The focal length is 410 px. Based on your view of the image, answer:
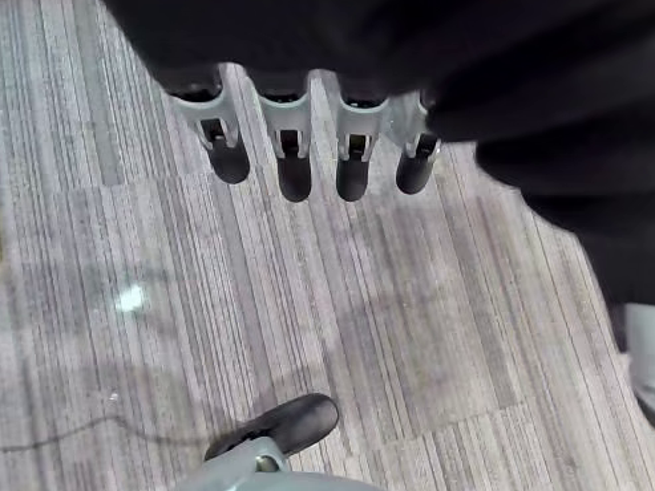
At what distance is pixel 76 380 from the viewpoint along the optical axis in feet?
1.71

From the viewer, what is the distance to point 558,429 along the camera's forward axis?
57.6 centimetres

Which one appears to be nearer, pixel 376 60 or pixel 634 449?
pixel 376 60

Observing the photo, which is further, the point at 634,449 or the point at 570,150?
the point at 634,449

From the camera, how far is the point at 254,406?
534 mm

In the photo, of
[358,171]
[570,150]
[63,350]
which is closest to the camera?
[570,150]

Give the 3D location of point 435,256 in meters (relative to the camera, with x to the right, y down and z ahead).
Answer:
(0.162, 0.018, 0.617)

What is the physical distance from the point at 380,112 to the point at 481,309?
520 mm

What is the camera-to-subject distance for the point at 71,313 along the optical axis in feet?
1.77

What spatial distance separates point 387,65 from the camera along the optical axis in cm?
7.2

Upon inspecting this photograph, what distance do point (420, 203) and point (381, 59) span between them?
57.8 centimetres

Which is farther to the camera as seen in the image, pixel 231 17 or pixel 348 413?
pixel 348 413

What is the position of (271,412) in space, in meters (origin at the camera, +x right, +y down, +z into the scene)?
(-0.073, 0.219, 0.529)

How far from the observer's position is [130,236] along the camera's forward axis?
0.57m

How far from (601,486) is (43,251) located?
83.7cm

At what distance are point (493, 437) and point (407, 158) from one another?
0.52 meters

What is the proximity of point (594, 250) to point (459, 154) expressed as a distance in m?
0.61

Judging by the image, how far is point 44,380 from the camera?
51.7 centimetres

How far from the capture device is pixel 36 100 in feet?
1.96

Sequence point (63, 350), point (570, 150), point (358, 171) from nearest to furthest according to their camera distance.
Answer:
point (570, 150)
point (358, 171)
point (63, 350)

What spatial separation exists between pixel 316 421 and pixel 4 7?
0.71 metres

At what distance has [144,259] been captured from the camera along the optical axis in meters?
0.57

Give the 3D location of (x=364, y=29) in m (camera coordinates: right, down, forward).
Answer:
(0.006, -0.032, 0.066)
